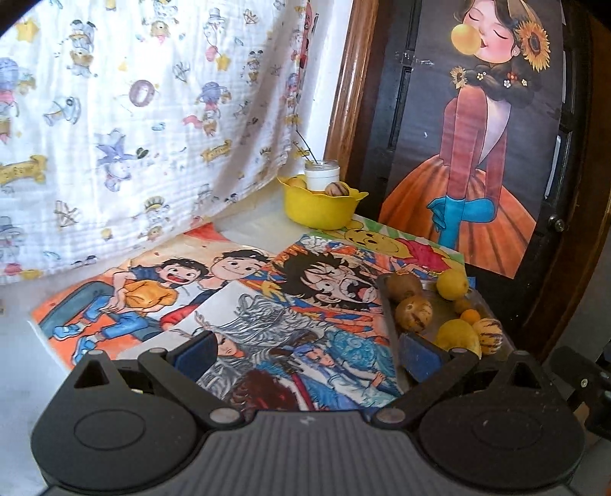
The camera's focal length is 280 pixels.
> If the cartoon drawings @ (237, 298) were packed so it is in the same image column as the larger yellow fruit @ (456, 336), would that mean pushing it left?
no
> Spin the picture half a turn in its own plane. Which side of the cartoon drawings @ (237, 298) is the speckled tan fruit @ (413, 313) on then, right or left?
left
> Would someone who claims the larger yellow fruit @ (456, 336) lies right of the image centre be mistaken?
no
